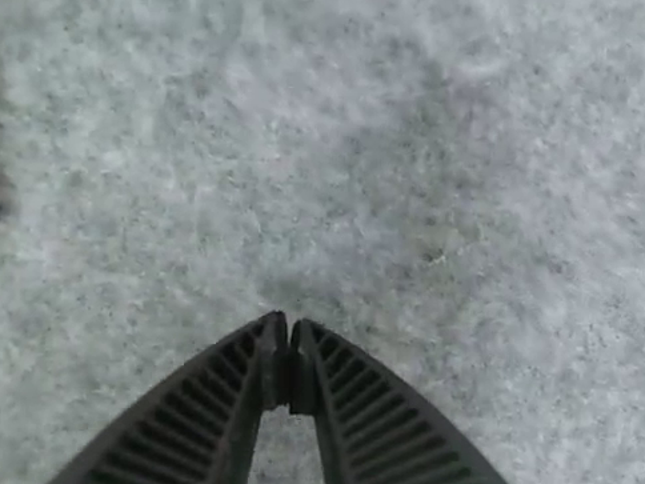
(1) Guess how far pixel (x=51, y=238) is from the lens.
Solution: I'd estimate 13.1 centimetres.
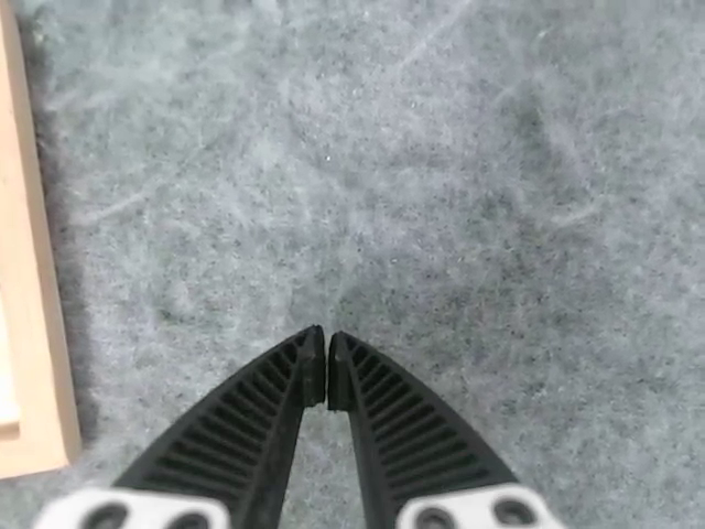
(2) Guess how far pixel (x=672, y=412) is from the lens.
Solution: I'd estimate 15.2 centimetres.
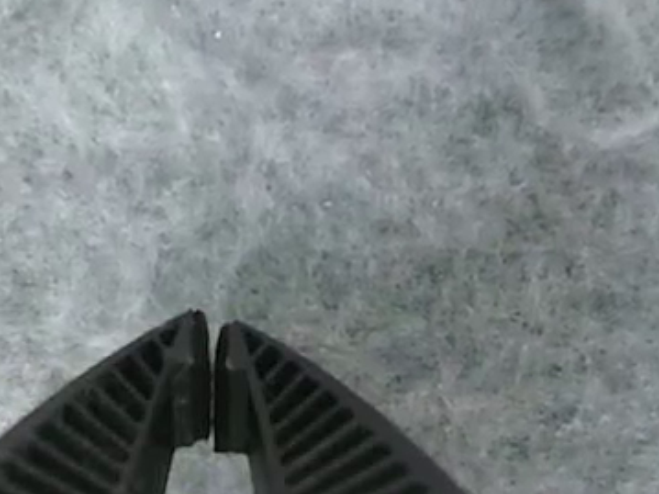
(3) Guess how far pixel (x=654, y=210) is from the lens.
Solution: I'd estimate 15.7 centimetres.
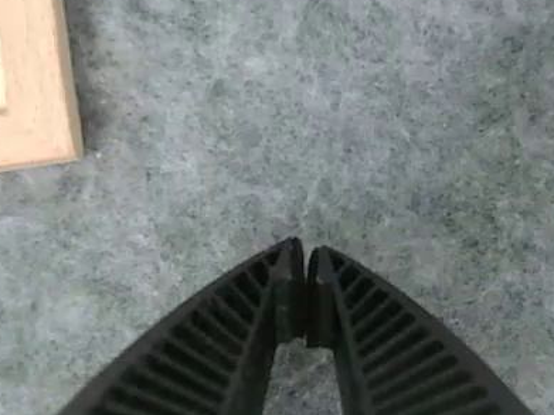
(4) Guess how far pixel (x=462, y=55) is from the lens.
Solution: I'd estimate 14.1 centimetres.
